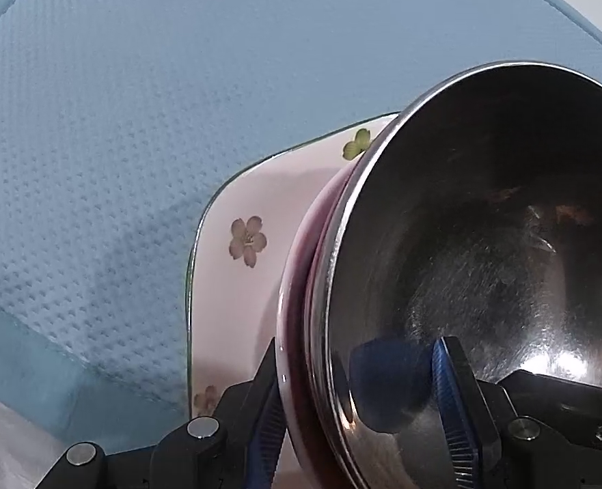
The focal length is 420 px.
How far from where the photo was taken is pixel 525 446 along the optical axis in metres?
0.06

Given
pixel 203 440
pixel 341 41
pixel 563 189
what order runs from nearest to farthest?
pixel 203 440 → pixel 563 189 → pixel 341 41

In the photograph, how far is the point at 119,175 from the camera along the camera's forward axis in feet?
0.59

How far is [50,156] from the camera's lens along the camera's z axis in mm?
175

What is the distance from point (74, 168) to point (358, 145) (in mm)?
131

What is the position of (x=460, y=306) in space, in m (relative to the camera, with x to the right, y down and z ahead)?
(0.052, 0.021, 0.130)

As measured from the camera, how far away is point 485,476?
61mm

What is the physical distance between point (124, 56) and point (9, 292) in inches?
5.27

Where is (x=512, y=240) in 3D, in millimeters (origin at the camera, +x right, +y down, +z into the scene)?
(72, -1, 131)

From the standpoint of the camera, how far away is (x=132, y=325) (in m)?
0.16

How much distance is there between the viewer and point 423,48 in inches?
9.80

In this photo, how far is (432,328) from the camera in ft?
0.42

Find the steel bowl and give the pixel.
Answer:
[519, 277]

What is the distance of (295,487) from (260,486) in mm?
61

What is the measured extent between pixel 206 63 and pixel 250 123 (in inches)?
1.80

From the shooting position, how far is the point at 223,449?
7.4cm

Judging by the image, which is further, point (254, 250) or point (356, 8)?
point (356, 8)

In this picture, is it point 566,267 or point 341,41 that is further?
point 341,41
